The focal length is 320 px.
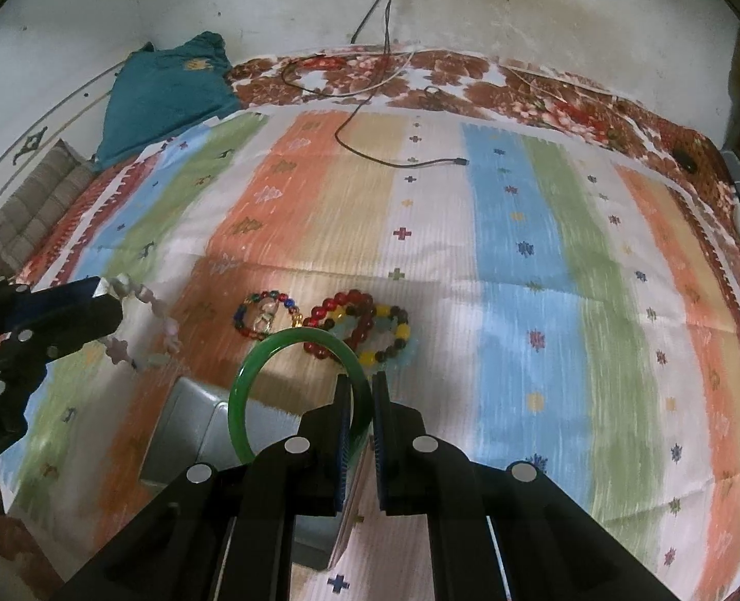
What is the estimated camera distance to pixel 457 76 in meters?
0.614

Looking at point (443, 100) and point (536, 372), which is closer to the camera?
point (536, 372)

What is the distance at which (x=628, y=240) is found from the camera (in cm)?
34.3

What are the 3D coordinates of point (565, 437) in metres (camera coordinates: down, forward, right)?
(0.114, 0.212, 0.167)

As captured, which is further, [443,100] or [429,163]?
[443,100]

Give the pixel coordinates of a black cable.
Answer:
(363,155)

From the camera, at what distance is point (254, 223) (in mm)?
367

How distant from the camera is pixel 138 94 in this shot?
55.0 centimetres

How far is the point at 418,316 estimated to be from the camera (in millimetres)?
284

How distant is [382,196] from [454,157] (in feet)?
0.498

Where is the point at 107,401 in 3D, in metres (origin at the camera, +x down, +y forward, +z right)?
(0.102, 0.230, -0.271)

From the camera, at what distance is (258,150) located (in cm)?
47.1

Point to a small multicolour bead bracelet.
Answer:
(264, 314)

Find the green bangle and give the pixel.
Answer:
(264, 379)

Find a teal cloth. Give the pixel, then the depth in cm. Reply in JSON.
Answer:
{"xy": [166, 96], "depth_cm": 55.4}

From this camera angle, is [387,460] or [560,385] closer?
[387,460]

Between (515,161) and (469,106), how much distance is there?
22.9 centimetres

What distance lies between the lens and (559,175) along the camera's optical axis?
425mm

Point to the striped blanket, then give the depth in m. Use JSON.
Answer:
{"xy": [521, 260], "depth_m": 0.316}

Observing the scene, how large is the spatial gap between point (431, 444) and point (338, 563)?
0.180 m

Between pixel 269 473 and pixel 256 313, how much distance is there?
0.247 meters

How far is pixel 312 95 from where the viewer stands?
60.9cm

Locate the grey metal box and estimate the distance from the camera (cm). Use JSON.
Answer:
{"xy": [181, 435], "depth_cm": 18.9}
